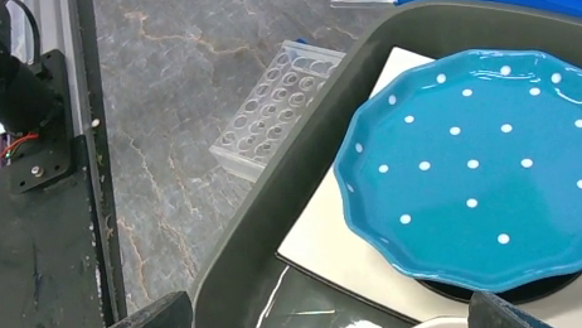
1. The blue dotted plate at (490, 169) sideways from the fingers: how far?
[a] 10.8cm right [b] 10.8cm left
[a] 10.8cm right
2. What's the forward offset of the blue dotted plate from the fingertips along the tool axis?
[a] 63.3cm [b] 17.1cm [c] 32.9cm
[b] 17.1cm
